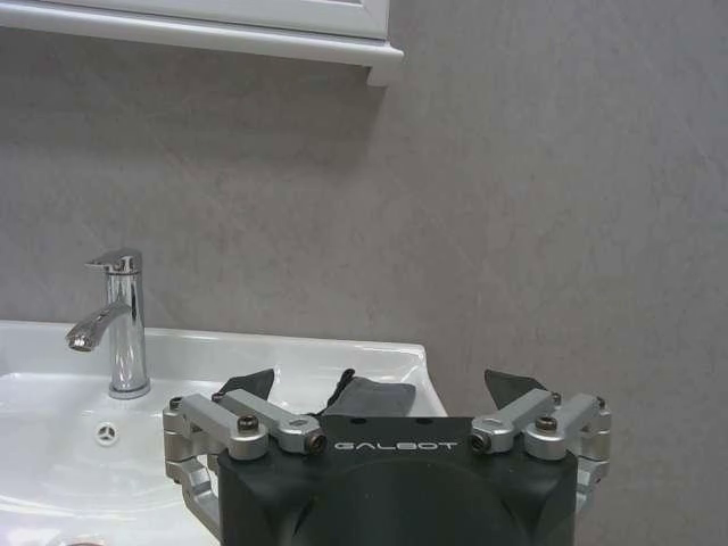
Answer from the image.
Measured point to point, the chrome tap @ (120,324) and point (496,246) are 53.4 centimetres apart.
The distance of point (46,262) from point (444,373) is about 61.0 centimetres.
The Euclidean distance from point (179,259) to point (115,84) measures 24.8 centimetres.
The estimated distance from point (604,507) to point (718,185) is 56.4 centimetres.
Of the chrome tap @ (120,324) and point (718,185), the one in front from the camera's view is the chrome tap @ (120,324).
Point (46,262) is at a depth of 62.4 centimetres.
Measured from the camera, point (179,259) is 63.6 centimetres away.
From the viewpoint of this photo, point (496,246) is 67.0 centimetres away.
